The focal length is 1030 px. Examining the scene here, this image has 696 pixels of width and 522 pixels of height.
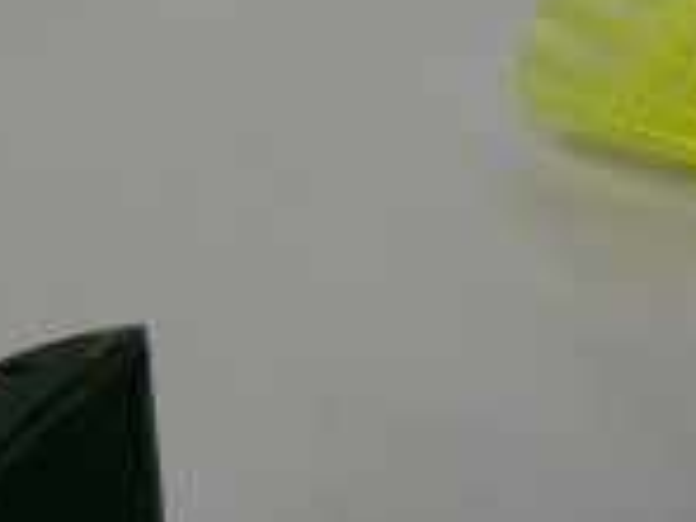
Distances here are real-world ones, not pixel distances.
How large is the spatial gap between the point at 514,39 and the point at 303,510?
0.435ft

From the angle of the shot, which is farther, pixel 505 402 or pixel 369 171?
pixel 369 171

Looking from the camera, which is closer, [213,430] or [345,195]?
[213,430]

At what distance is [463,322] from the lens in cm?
19.6

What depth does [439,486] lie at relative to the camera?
6.82 inches

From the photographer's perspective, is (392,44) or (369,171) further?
(392,44)

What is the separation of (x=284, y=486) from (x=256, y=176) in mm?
84

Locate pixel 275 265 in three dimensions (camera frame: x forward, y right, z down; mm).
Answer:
(221, -14, 1)

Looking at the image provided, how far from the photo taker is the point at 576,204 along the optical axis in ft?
0.69

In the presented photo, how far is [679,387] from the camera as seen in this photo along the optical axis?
172 millimetres

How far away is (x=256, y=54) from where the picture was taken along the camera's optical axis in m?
0.28

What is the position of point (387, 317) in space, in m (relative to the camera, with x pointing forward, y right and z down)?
(0.202, 0.009, 0.011)

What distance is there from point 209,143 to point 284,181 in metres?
0.03

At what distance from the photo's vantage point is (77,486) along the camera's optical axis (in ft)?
0.26

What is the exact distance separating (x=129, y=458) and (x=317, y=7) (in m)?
0.21

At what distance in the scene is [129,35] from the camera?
29.7 cm

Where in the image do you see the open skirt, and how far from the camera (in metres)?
[684, 11], 0.183 metres

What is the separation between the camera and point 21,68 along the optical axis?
29.7 centimetres
